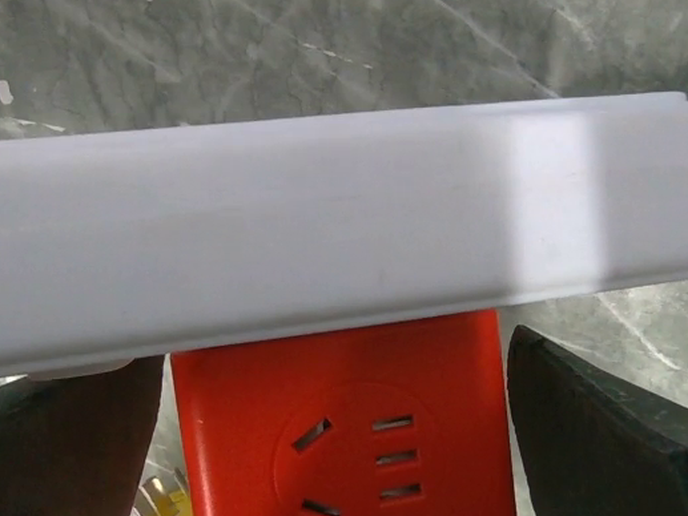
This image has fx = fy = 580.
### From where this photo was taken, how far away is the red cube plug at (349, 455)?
0.100 meters

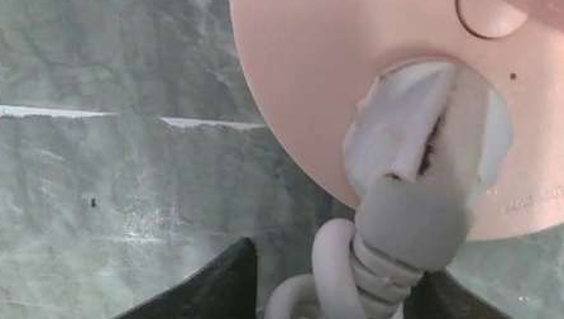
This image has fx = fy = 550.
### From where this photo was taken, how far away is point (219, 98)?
0.144 meters

